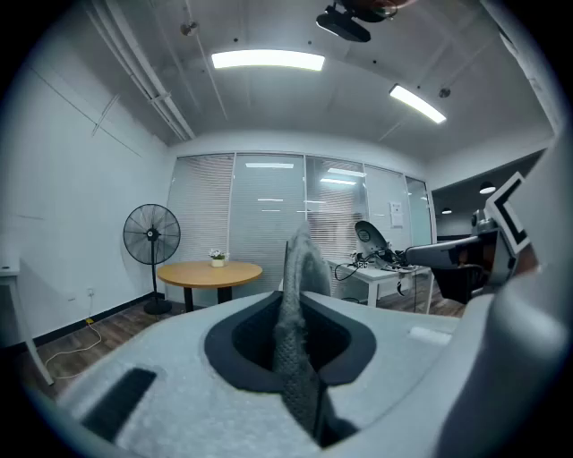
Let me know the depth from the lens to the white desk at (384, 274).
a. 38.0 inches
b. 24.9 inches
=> a.
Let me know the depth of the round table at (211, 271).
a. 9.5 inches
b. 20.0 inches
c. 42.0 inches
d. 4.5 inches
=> c.
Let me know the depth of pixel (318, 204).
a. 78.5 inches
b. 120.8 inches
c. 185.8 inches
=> a.
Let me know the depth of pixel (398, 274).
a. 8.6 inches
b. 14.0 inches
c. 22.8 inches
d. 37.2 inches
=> d.
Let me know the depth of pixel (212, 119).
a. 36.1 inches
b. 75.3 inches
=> b.
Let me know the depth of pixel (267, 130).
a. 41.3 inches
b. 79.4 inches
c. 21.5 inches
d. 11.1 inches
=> b.
